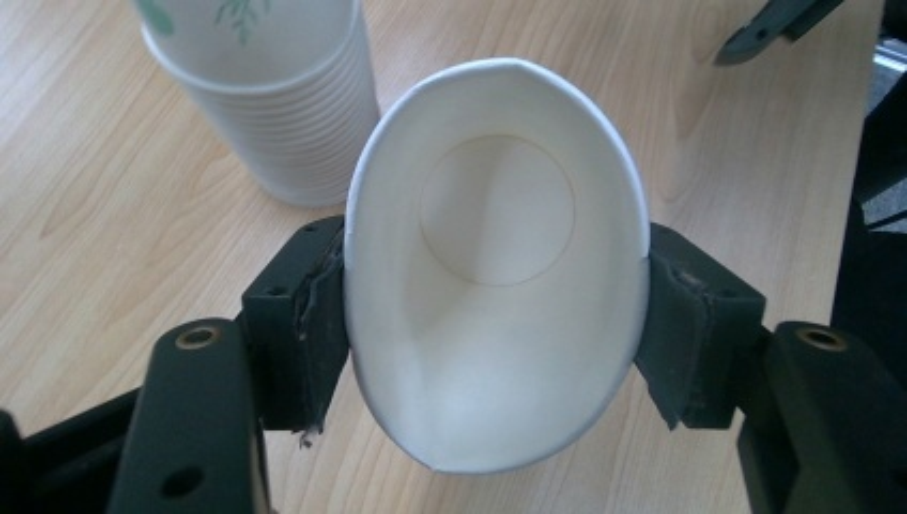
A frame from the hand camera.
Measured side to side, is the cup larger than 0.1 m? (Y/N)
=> N
